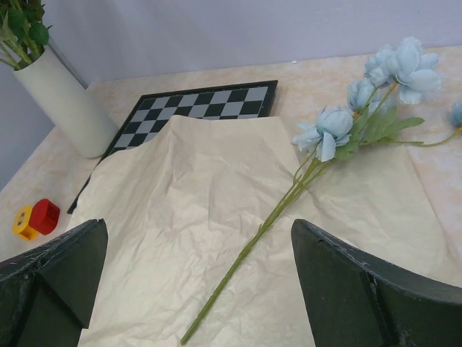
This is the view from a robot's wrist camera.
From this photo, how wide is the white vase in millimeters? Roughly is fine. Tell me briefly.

The white vase has a width of 83 mm.

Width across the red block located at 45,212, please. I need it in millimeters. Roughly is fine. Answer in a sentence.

To grasp the red block located at 45,212, the gripper must open about 54 mm.

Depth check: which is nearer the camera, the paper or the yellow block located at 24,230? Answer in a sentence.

In the comparison between the paper and the yellow block located at 24,230, the closer to the camera is the paper.

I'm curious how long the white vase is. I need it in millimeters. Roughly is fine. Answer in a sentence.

The longest measurement of the white vase is around 201 mm.

